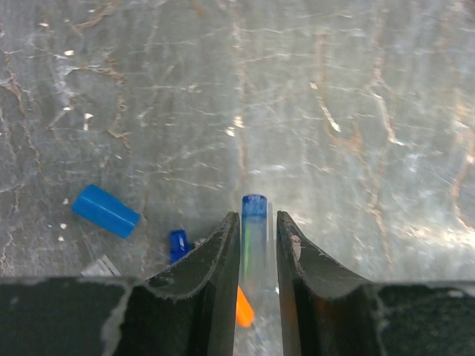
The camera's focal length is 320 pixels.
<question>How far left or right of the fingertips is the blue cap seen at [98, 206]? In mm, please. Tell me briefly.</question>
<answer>Maybe 81 mm to the left.</answer>
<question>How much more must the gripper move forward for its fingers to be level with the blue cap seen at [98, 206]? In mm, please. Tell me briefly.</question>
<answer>Approx. 12 mm.</answer>
